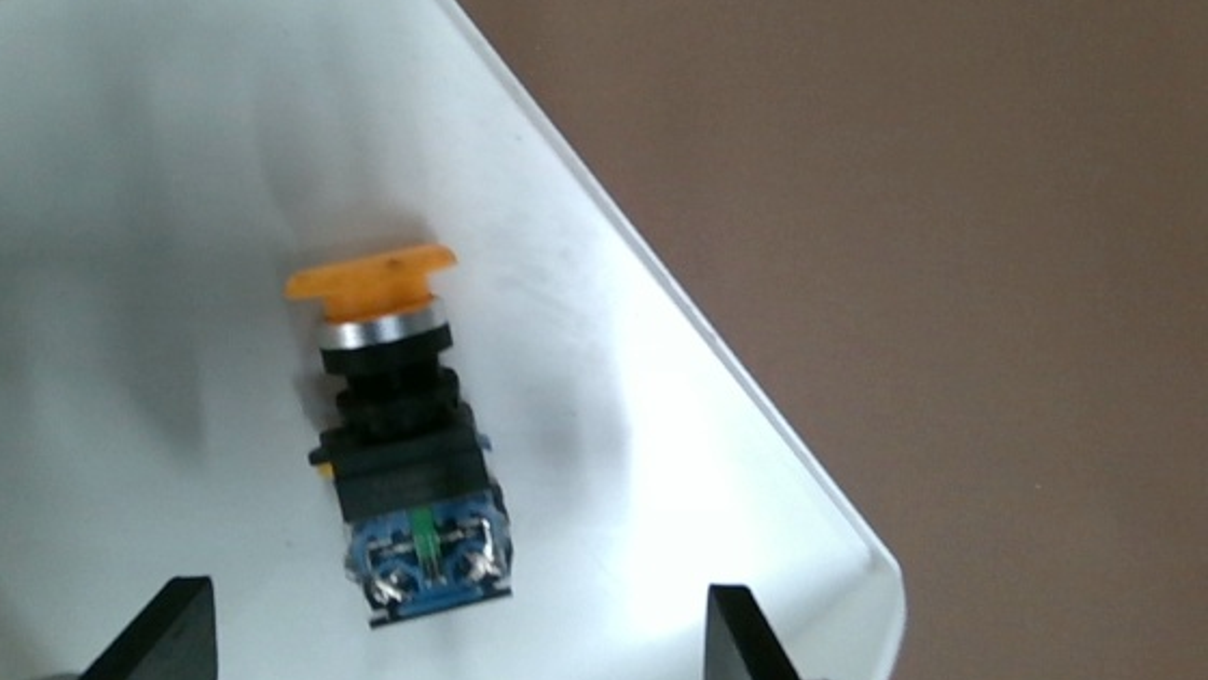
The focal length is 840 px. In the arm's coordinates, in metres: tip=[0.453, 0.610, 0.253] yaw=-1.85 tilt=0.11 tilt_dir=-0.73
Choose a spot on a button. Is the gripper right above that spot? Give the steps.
Button: at (395, 439)
Going straight down, the gripper lands at: (469, 562)
Error right in the image ≈ -0.017 m
Error up in the image ≈ 0.029 m
Image right, in the arm's axes = (cos(yaw), sin(yaw)) = (cos(-1.85), sin(-1.85)) = (-0.276, -0.961)
Image up, in the arm's axes = (-sin(yaw), cos(yaw)) = (0.961, -0.276)
Move = error right * image right + error up * image up = -0.017 * (-0.276, -0.961) + 0.029 * (0.961, -0.276) = (0.033, 0.008) m
Goal = tip + move = (0.453, 0.610) + (0.033, 0.008) = (0.486, 0.618) m
Distance to move = sqrt(0.033^2 + 0.008^2) = 0.034 m
Lined up (within 0.02 m)? 0.034 >= 0.02, so no
